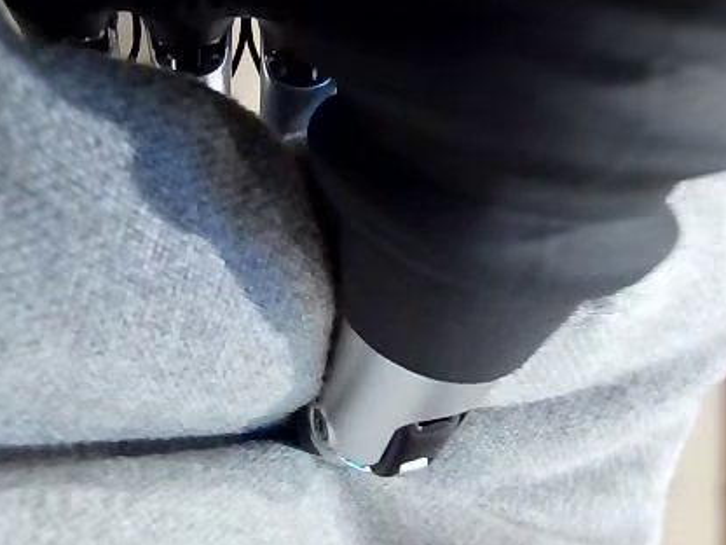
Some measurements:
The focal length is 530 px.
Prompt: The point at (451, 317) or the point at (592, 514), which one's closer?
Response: the point at (451, 317)

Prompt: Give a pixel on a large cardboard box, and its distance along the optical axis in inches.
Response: large cardboard box not found

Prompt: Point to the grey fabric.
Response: (0, 262)

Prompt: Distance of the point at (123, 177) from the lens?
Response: ~2.5 inches

